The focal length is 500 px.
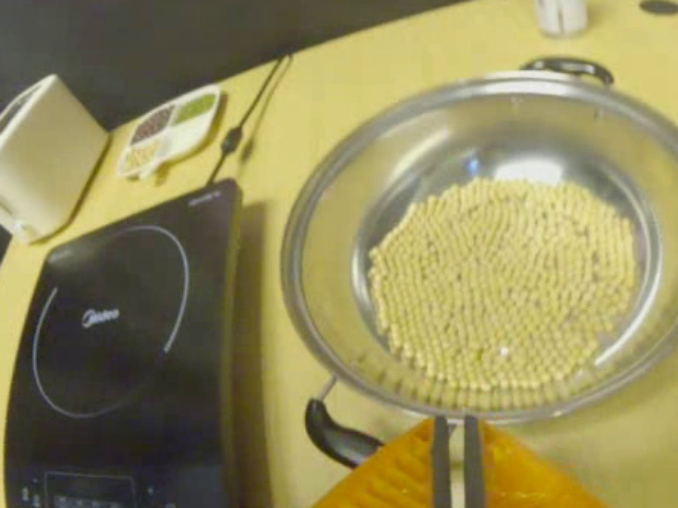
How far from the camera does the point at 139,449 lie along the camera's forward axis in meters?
0.292

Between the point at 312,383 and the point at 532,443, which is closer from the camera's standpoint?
the point at 532,443

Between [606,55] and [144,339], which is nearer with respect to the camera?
[144,339]

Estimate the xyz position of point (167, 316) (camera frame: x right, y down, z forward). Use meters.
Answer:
(-0.133, 0.055, 0.358)

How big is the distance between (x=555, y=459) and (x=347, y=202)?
0.242m

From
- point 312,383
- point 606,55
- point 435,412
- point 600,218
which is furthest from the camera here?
point 606,55

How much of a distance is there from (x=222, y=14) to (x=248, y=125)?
0.199 m

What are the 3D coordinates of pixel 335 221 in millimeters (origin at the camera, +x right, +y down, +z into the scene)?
(-3, -26, 352)

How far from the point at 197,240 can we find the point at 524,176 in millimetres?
268

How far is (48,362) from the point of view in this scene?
15.15 inches

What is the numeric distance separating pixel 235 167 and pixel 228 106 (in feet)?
0.520

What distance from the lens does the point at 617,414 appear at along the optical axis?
0.232 m

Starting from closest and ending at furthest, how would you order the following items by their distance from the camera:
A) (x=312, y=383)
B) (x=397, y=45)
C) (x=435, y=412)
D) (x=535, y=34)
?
(x=435, y=412)
(x=312, y=383)
(x=535, y=34)
(x=397, y=45)

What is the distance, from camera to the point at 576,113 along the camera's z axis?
297 millimetres

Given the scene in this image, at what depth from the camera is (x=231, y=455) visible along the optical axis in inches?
10.86

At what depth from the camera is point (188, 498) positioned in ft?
0.842

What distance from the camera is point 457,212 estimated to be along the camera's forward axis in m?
0.355

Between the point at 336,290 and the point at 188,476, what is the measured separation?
0.572 ft

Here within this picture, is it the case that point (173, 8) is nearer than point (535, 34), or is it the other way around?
point (535, 34)

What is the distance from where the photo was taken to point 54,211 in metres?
0.583

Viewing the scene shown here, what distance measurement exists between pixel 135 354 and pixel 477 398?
0.249 m

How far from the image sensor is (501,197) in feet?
1.133

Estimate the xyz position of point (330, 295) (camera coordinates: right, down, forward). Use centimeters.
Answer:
(-0.6, 3.1, 32.7)
